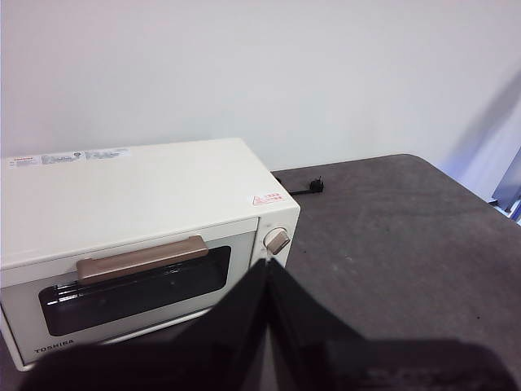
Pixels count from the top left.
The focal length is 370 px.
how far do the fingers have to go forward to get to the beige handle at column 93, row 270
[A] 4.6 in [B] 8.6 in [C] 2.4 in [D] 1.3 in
[B] 8.6 in
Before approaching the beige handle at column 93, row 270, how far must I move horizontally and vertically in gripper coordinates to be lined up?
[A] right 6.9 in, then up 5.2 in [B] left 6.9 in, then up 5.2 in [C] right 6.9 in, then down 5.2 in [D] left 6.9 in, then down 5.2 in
[D] left 6.9 in, then down 5.2 in
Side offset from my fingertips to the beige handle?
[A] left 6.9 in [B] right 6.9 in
[A] left 6.9 in
